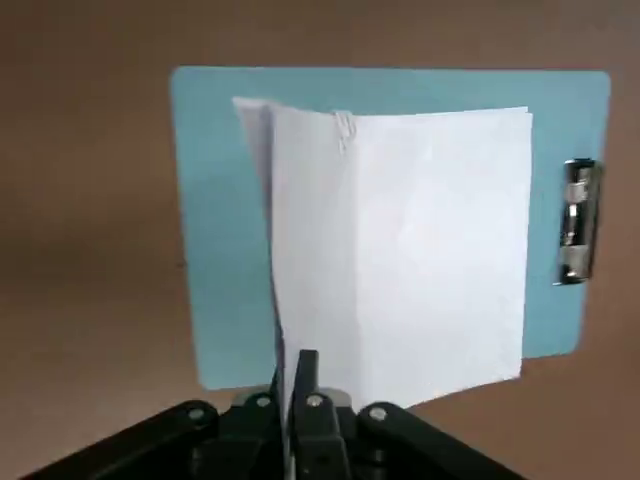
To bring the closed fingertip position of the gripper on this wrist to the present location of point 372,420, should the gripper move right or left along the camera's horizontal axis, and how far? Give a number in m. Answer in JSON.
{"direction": "right", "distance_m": 0.022}

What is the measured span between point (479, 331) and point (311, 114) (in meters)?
0.21

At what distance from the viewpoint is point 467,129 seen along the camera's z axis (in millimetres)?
269

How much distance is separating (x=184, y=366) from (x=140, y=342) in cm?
3.5

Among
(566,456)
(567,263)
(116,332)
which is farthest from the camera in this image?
(566,456)

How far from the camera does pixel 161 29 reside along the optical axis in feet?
0.76

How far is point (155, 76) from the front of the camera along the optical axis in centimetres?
23.8

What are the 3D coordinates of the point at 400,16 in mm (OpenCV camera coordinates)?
(51, -150, 252)

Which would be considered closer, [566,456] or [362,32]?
[362,32]

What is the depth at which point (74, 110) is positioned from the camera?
0.23 metres

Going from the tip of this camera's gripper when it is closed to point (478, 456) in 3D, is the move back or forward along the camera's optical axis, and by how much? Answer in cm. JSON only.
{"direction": "back", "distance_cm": 7.0}

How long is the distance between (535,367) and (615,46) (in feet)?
0.83

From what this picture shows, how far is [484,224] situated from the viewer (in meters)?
0.28

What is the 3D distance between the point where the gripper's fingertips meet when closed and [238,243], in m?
0.13

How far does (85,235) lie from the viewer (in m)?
0.25

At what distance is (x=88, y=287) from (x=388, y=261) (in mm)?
205

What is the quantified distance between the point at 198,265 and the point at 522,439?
1.023 feet

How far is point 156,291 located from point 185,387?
0.07 metres

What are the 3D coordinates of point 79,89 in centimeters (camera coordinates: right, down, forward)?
(-14.7, -9.5, 23.3)

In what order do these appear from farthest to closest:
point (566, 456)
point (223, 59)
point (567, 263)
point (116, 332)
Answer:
point (566, 456) → point (567, 263) → point (116, 332) → point (223, 59)

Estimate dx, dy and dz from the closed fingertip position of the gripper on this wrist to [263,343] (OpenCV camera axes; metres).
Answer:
(-0.034, 0.021, 0.127)

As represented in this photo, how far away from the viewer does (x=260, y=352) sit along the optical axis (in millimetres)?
284

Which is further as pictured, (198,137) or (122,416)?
(122,416)

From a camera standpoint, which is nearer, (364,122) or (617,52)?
(364,122)

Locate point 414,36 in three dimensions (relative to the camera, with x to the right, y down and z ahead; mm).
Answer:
(61, -139, 255)

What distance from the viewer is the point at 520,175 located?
0.28 meters

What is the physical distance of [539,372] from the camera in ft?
1.06
